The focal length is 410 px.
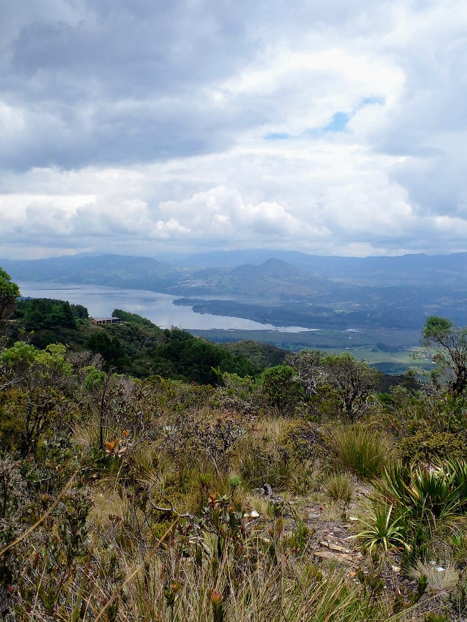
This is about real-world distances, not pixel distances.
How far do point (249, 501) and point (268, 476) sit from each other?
896 mm

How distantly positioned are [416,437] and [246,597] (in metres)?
3.68

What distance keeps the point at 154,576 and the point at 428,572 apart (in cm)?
190

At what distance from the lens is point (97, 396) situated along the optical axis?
729 cm

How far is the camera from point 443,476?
12.8ft

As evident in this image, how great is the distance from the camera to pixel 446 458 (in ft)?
15.2

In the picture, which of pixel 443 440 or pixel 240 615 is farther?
pixel 443 440

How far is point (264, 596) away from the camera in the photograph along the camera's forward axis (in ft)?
6.86

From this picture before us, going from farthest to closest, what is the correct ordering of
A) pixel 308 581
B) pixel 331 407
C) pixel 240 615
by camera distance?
pixel 331 407 → pixel 308 581 → pixel 240 615

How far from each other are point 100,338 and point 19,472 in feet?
133

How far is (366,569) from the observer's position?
2946 mm

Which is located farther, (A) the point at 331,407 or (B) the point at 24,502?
(A) the point at 331,407

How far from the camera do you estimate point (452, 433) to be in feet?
18.8

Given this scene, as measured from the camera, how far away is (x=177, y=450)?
524cm

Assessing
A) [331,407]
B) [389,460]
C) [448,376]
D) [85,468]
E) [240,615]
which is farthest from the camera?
[448,376]

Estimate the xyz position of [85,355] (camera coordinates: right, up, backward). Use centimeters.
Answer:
(-925, -280, -2587)

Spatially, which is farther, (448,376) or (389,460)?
(448,376)

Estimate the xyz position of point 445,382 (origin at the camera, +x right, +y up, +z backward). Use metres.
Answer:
(7.48, -2.54, -14.47)

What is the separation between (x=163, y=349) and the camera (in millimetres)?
47715

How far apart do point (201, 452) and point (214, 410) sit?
2.83 meters

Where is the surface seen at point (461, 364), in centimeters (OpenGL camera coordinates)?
(737, -177, -1327)

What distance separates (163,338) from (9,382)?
200 feet

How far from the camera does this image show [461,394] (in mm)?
10584
